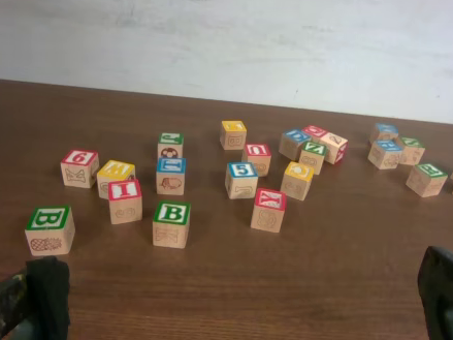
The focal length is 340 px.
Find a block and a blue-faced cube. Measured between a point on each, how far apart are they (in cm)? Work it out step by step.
Block: at (51, 226), depth: about 27.8 cm
Blue-faced cube: at (169, 174), depth: about 36.1 cm
Offset in the image plane: about 9.2 cm
Depth offset = 36.1 - 27.8 = 8.3 cm
Straight-line distance = sqrt(offset in the image plane^2 + depth offset^2) = sqrt(9.2^2 + 8.3^2) = 12.4 cm
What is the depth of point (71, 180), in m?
0.366
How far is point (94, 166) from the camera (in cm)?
37.2
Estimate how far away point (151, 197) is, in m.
0.367
